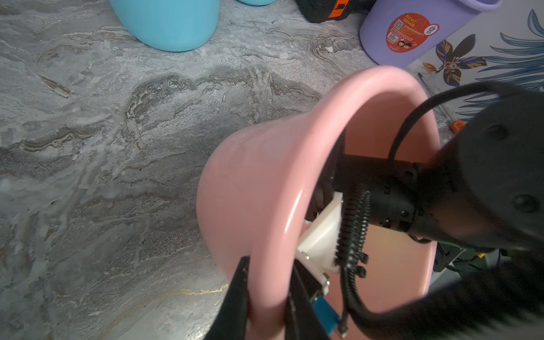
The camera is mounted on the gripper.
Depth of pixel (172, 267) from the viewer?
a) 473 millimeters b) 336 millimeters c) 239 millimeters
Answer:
c)
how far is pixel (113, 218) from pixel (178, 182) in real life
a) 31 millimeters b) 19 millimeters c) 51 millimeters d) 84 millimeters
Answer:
d)
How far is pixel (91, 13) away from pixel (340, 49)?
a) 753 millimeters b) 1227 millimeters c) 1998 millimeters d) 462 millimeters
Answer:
d)
